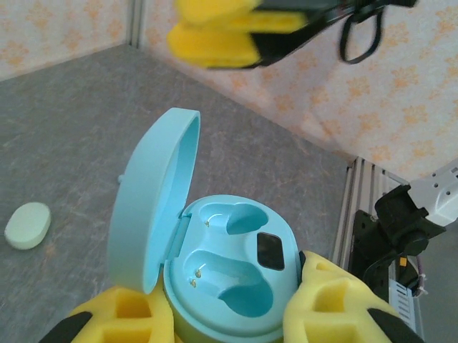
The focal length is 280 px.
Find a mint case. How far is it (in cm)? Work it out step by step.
Pixel: (27, 224)
Opposite edges: (14, 247), (43, 203)
Size in pixels = √((43 - 14)² + (247 - 203)²) = 53 px
Actual size ≈ 6.2 cm
Depth = focal length · actual size / size in pixels = 280 · 6.2 / 53 = 32.8 cm
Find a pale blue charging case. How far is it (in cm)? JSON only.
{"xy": [232, 279], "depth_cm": 8.2}
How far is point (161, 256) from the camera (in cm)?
7.8
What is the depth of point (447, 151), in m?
0.659
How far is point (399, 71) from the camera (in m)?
0.614
